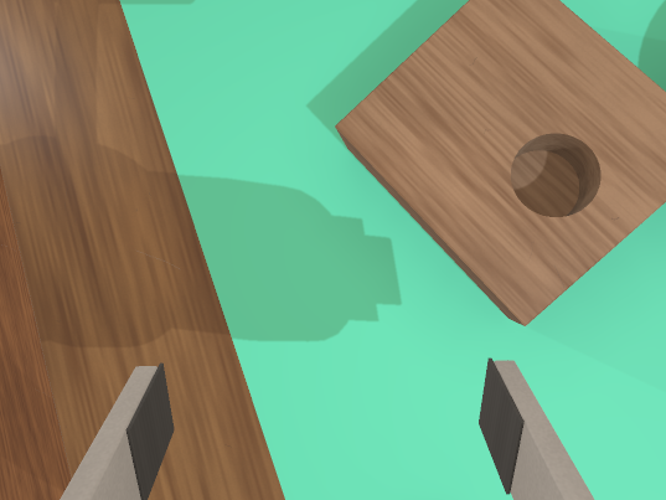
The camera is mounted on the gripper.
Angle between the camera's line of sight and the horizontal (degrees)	79
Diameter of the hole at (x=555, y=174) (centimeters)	2.9
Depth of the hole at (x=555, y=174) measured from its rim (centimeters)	2.2
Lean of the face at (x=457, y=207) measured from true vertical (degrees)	90
